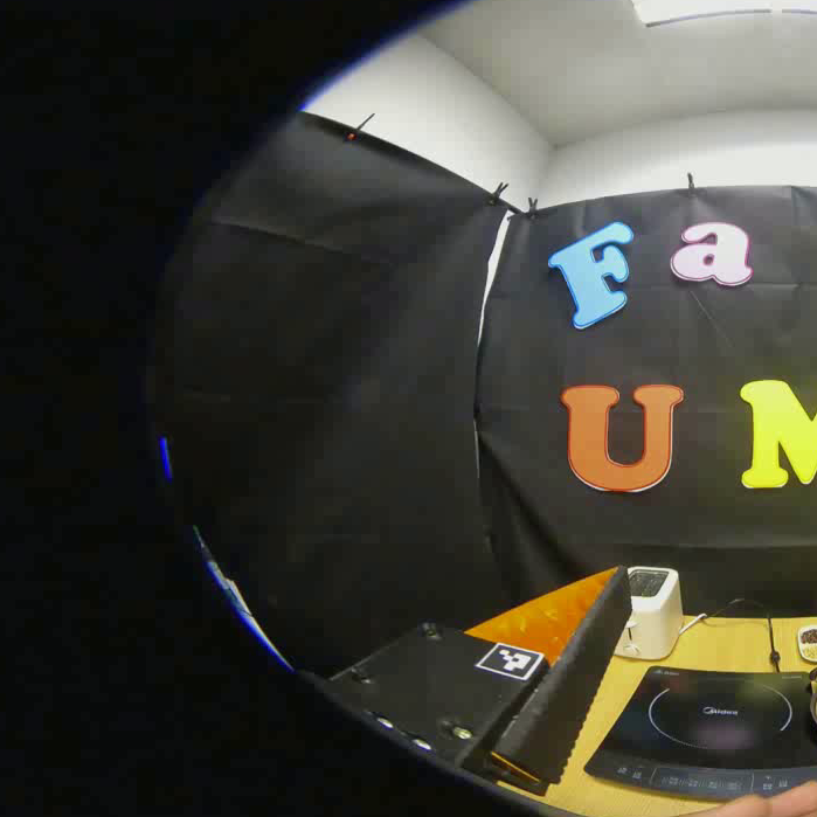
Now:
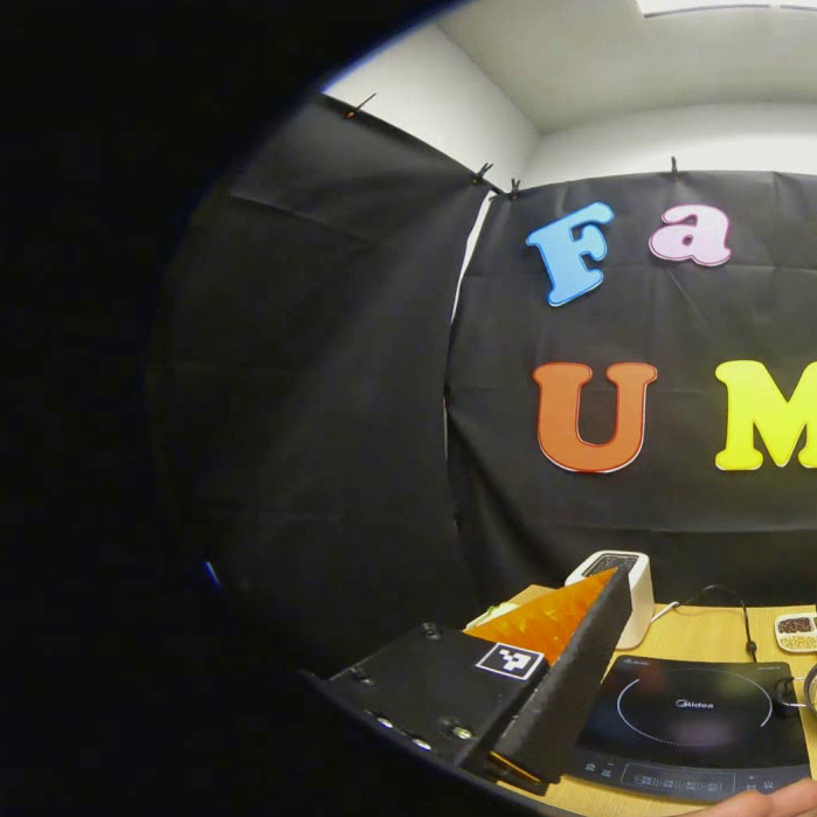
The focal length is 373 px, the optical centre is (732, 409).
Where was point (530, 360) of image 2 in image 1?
[557, 382]
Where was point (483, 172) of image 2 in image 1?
[498, 192]
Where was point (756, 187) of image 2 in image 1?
[774, 202]
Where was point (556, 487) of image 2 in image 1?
[588, 507]
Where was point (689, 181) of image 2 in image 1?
[706, 198]
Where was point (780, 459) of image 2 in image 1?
[805, 477]
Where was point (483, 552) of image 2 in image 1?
[518, 569]
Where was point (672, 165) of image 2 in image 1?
[689, 181]
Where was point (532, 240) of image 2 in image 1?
[554, 261]
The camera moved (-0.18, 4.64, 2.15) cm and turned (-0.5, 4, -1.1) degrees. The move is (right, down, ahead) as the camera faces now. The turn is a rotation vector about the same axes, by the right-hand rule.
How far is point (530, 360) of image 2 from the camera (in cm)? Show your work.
Match in image 1: (557, 382)
Lens distortion: too large to triangulate
Depth ≈ 86.9 cm
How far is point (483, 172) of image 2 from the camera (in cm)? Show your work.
Match in image 1: (498, 192)
Lens distortion: too large to triangulate
Depth ≈ 83.1 cm
